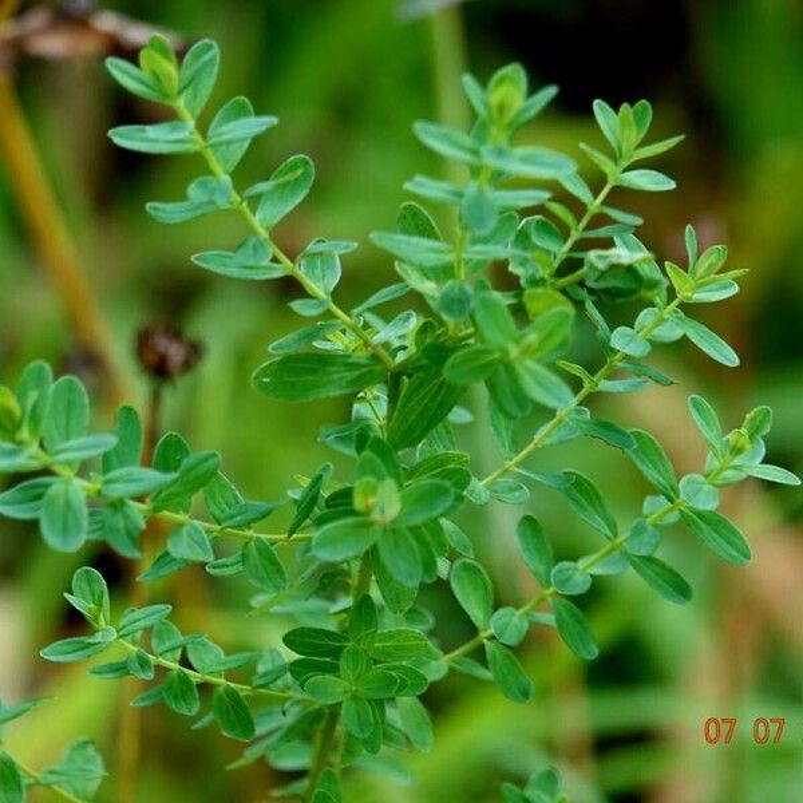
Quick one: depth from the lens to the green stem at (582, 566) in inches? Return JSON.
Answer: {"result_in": 15.5}
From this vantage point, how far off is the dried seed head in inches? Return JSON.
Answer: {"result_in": 20.5}
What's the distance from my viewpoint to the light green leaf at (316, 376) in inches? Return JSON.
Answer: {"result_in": 14.2}
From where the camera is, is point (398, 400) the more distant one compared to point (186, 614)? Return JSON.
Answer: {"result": false}
